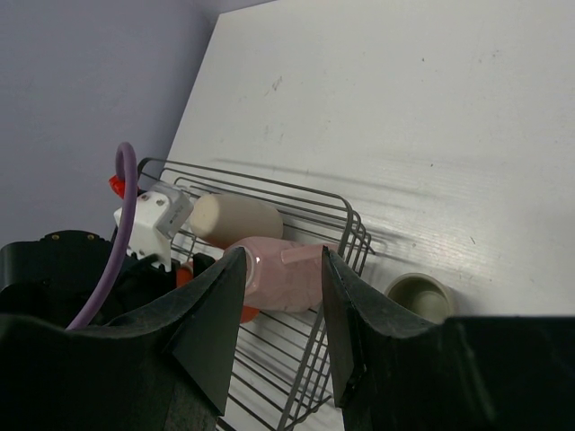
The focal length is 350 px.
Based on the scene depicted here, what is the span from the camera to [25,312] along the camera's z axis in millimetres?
223

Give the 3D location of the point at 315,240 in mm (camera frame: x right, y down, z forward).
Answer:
(28, 36, 471)

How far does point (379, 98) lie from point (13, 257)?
0.42 metres

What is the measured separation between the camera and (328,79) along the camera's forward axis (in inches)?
20.86

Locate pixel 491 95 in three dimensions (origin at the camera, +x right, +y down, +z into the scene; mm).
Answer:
(217, -130, 383)

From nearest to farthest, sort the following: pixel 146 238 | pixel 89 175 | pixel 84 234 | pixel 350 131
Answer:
pixel 84 234
pixel 146 238
pixel 350 131
pixel 89 175

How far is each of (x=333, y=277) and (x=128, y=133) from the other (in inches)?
28.19

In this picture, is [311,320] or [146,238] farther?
[311,320]

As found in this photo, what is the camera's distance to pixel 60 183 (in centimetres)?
63.6

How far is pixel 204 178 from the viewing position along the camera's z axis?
64.5 centimetres

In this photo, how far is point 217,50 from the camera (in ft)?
2.38

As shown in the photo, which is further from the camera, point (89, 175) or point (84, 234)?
point (89, 175)

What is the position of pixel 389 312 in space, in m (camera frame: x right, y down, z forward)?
(0.022, 0.023, 0.081)

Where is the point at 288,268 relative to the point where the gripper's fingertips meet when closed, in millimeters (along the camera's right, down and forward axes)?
(-1, 36, 207)

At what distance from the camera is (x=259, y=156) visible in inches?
22.67

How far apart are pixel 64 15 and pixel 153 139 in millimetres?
254

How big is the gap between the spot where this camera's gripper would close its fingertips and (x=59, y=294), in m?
0.17

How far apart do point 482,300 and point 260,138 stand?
1.318 feet

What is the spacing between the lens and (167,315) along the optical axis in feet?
0.26

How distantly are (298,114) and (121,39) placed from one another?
0.40m

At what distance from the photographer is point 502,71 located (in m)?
0.38

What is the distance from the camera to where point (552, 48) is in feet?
1.18

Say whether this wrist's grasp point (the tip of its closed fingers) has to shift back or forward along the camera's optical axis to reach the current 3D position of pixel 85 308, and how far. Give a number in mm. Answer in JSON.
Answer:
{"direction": "forward", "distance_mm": 79}

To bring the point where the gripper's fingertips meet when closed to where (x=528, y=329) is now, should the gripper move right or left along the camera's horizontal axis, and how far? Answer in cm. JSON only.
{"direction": "right", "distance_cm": 2.7}

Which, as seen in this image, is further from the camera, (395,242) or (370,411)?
(395,242)

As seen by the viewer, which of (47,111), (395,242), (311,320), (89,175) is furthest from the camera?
(89,175)

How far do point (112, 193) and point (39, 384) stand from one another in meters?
0.75
